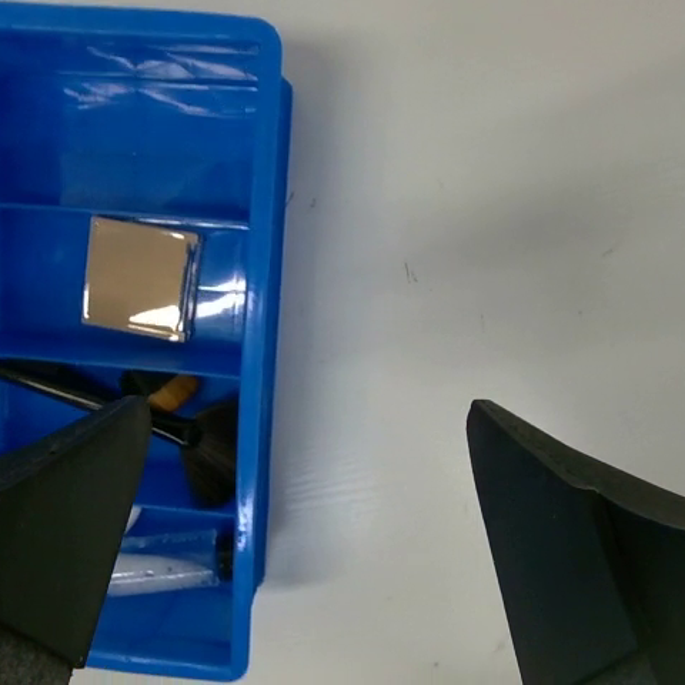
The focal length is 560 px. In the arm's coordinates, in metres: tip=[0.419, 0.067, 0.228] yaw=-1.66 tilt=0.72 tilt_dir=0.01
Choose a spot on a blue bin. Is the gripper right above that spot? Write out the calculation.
Blue bin: at (24, 120)
Where the gripper would land: (348, 319)
Offset right in the picture ≈ -0.200 m
Offset up in the picture ≈ 0.122 m
Picture right, in the arm's axes = (cos(yaw), sin(yaw)) = (cos(-1.66), sin(-1.66)) = (-0.089, -0.996)
Picture up, in the arm's axes = (-sin(yaw), cos(yaw)) = (0.996, -0.089)
Move = offset right × picture right + offset up × picture up = -0.200 × (-0.089, -0.996) + 0.122 × (0.996, -0.089) = (0.139, 0.188) m
New position = tip + move = (0.419, 0.067) + (0.139, 0.188) = (0.558, 0.255) m
Length of the move = √(0.139² + 0.188²) = 0.234 m
Lined up (within 0.02 m)? 0.234 ≥ 0.02, so no
